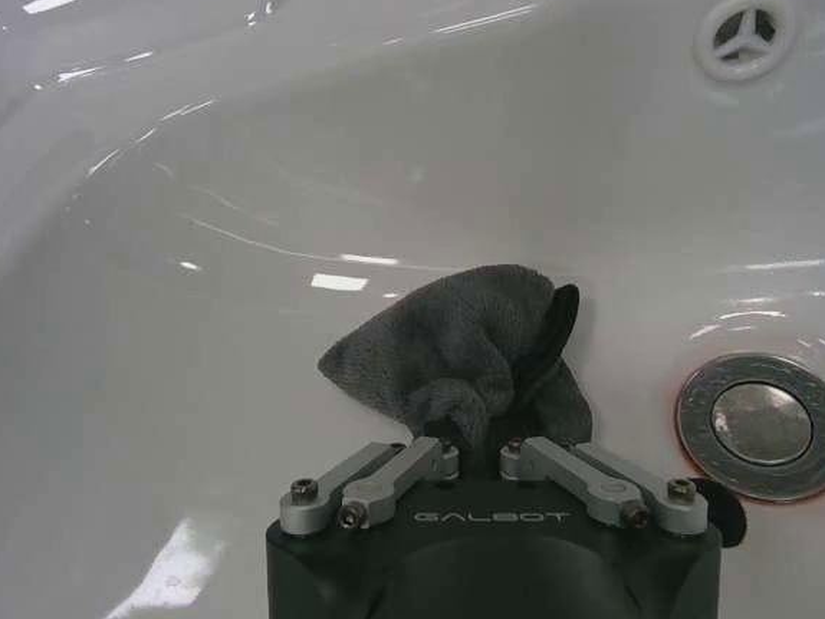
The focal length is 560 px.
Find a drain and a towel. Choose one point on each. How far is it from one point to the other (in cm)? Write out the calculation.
Drain: at (763, 427), depth ≈ 21.7 cm
Towel: at (459, 351), depth ≈ 20.9 cm
Difference in the image plane ≈ 12.3 cm
Depth difference = 21.7 - 20.9 = 0.8 cm
Straight-line distance = √(difference in the image plane² + depth difference²) = √(12.3² + 0.8²) = 12.3 cm
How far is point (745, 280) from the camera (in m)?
0.233
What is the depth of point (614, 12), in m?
0.191
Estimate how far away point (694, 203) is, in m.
0.225
